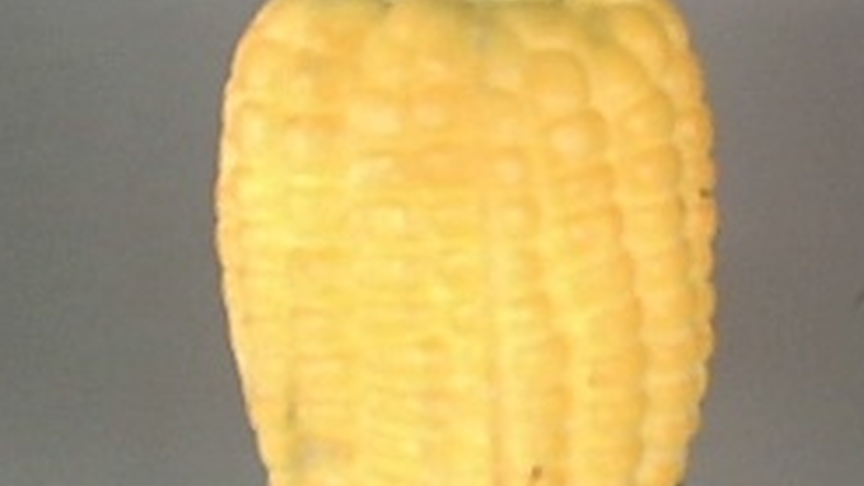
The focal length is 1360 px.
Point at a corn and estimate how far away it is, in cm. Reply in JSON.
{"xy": [470, 145], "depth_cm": 12.4}
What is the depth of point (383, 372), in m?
0.126
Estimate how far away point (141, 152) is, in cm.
37.1
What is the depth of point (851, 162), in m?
0.354
